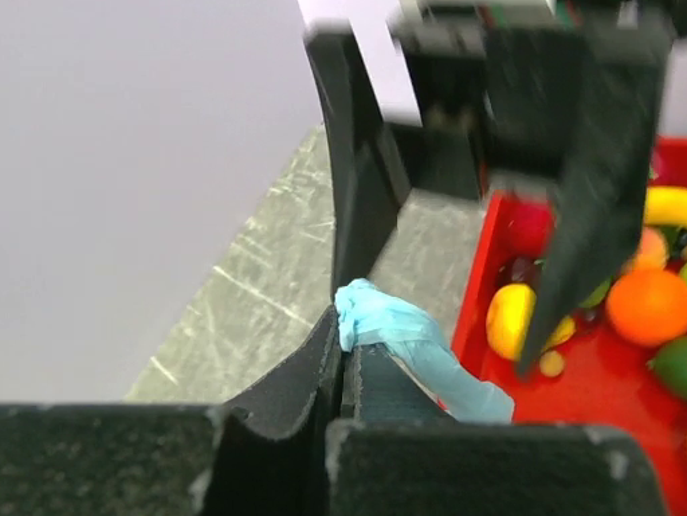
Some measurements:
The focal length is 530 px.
From the camera, how far is the spot at pixel <59, 444>?
A) 3.0 inches
B) 0.9 inches
C) 1.3 inches
D) 2.0 inches
C
Which is nearer to the camera, would you say: the spot at pixel <255, 151> or the spot at pixel <625, 343>?
A) the spot at pixel <255, 151>
B) the spot at pixel <625, 343>
B
How far from the camera would you say the spot at pixel <109, 386> is?
A) 51.0 inches
B) 25.0 inches
C) 6.0 inches
D) 12.2 inches
B
What's the distance to the spot at pixel <273, 100> from the camera position?
A) 32.0 inches
B) 16.0 inches
C) 127.5 inches
D) 63.9 inches
A
I'd like the distance from the camera to the spot at pixel <436, 261>.
A) 49.5 inches
B) 25.9 inches
B
What is the distance between the camera and the spot at pixel <223, 144>?
A) 29.0 inches
B) 14.6 inches
C) 113.5 inches
D) 57.3 inches
A
